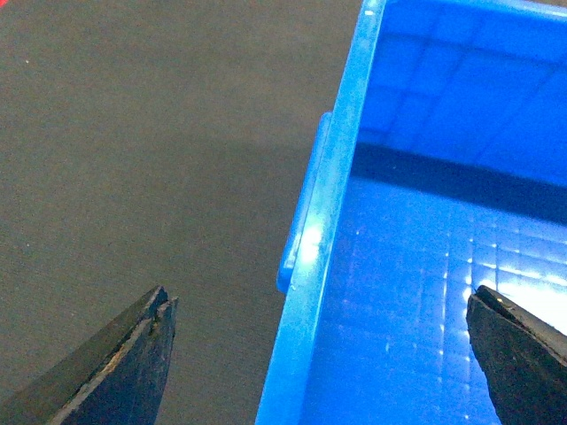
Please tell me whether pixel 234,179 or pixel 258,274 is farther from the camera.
Pixel 234,179.
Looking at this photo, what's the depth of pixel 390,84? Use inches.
12.3 inches.
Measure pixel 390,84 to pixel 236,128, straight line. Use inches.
7.2 inches.
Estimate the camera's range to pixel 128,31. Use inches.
19.8 inches.
